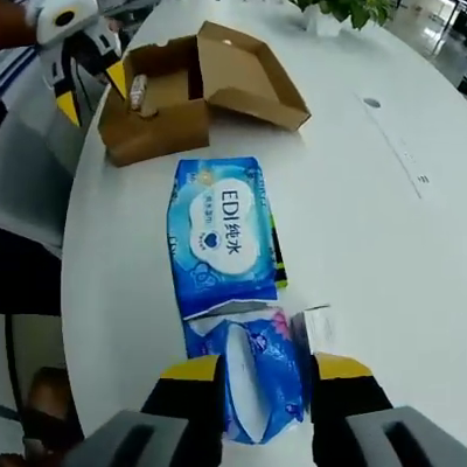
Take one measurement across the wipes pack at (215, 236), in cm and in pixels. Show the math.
True size ≈ 11.5 cm
Edges: (168, 241), (271, 231)
Size in pixels = √((271 - 168)² + (241 - 231)²) = 103 px
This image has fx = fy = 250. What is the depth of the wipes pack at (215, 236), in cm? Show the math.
Distance from the camera = focal length × true size / size in pixels = 250 × 11.5 / 103 = 27.9 cm
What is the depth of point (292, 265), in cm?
28.9
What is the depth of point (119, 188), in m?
0.31
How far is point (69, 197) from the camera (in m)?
0.32
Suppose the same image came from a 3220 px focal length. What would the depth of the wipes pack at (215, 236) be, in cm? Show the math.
Distance from the camera = focal length × true size / size in pixels = 3220 × 11.5 / 103 = 359.5 cm
